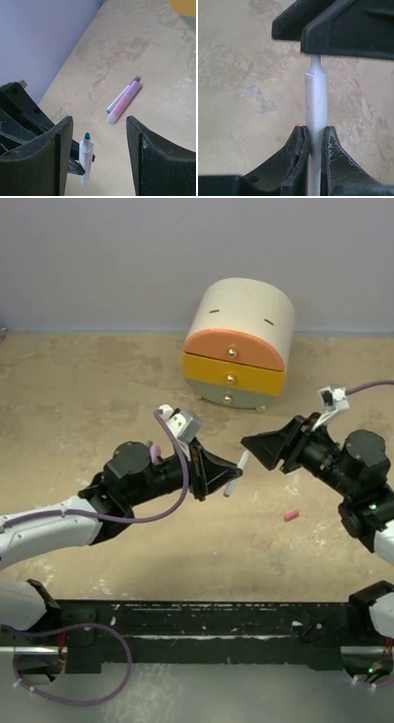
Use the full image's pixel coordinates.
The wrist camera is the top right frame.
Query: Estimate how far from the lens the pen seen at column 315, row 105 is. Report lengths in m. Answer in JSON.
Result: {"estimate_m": 0.136}
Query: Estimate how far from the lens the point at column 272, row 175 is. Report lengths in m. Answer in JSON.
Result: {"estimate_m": 0.078}
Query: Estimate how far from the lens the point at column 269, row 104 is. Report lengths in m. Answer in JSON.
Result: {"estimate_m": 0.398}
